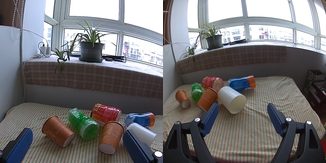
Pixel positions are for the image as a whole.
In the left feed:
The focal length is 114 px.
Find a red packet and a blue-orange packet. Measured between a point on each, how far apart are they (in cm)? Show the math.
Red packet: at (106, 113), depth ≈ 36.6 cm
Blue-orange packet: at (140, 118), depth ≈ 36.0 cm
Gap in the image plane ≈ 13.4 cm
Depth gap = 36.6 - 36.0 = 0.6 cm
Straight-line distance = √(gap in the image plane² + depth gap²) = √(13.4² + 0.6²) = 13.4 cm
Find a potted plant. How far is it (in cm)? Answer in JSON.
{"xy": [91, 50], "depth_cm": 58.6}
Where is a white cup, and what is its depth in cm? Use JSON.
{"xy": [143, 134], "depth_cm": 27.5}
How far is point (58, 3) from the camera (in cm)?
92.3
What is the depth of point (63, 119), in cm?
43.3
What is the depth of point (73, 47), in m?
0.500
